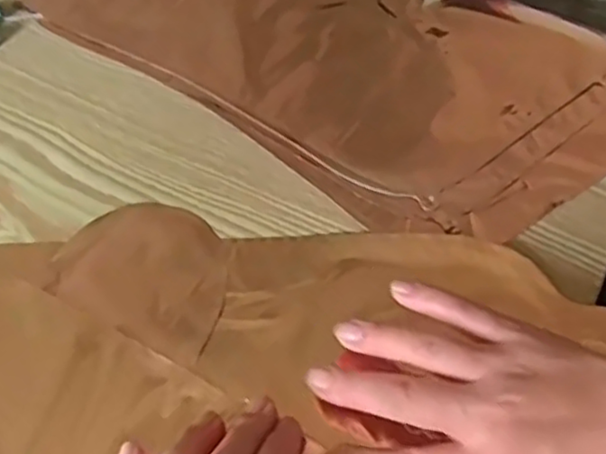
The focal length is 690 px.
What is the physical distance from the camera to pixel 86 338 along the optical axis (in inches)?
14.39

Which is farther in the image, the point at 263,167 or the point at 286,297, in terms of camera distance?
the point at 263,167

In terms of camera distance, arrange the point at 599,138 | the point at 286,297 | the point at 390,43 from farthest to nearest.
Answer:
the point at 390,43 → the point at 599,138 → the point at 286,297

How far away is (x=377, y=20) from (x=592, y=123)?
0.16m

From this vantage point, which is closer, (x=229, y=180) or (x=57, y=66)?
(x=229, y=180)

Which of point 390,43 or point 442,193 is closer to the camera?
point 442,193

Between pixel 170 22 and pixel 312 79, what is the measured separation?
11.6 centimetres

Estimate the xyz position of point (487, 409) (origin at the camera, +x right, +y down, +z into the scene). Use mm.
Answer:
(75, 74, 281)

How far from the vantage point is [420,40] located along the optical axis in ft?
1.51

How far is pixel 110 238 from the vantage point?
39.4cm

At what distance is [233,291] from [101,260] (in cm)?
7.4

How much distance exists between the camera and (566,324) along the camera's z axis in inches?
13.90

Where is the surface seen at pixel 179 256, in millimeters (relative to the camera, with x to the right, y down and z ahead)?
(-67, 16, 385)

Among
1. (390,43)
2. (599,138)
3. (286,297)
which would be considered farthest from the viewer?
(390,43)

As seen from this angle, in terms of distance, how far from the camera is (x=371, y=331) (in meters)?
0.32

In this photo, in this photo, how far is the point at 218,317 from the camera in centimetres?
36.8

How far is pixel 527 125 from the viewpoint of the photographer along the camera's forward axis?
0.42 meters

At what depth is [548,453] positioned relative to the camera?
272mm

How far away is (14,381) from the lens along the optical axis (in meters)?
0.36

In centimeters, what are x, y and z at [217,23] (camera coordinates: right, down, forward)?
(-5.9, -14.1, 47.8)

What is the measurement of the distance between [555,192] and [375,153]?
108mm

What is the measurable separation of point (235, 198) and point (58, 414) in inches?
5.69

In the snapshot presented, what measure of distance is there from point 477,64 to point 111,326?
277mm
